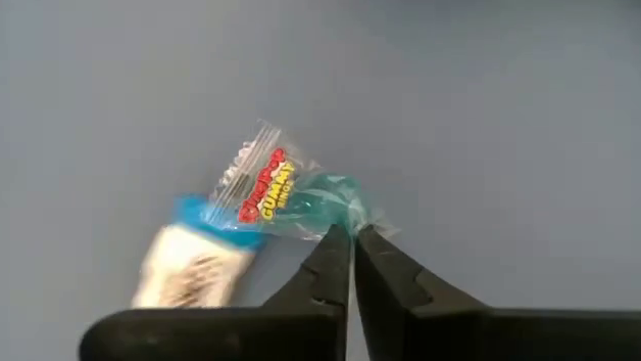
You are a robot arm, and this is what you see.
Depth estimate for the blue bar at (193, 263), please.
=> about 119 mm
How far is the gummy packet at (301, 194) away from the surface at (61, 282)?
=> about 106 mm
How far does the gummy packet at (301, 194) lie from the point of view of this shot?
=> about 121 mm
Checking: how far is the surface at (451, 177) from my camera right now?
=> about 128 mm
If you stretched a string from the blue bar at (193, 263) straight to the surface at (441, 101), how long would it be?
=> about 112 mm
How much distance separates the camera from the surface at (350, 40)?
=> about 133 mm
